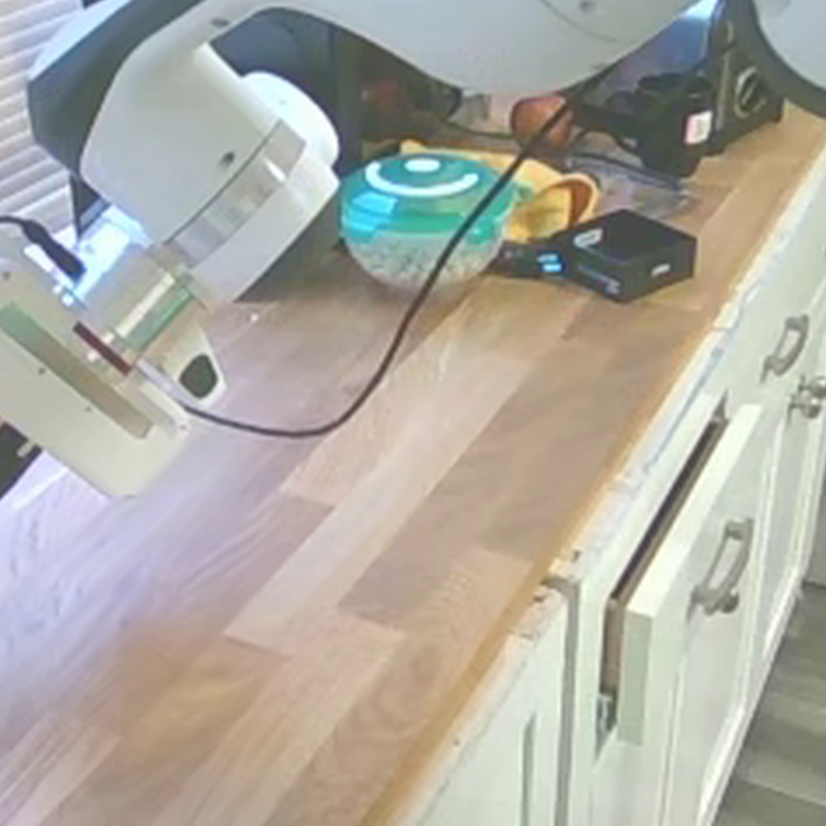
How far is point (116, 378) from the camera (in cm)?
82.6
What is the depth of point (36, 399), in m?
0.800
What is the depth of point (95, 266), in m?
0.787
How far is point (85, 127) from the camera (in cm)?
68.6
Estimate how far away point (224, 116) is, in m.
0.699
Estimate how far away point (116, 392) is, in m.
0.833
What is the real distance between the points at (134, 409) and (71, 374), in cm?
5.4
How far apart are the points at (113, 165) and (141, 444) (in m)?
0.223
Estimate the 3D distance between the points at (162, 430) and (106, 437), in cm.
3.8
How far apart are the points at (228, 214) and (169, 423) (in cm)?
20.2
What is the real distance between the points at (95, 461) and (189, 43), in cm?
29.8
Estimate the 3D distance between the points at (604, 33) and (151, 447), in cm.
43.0
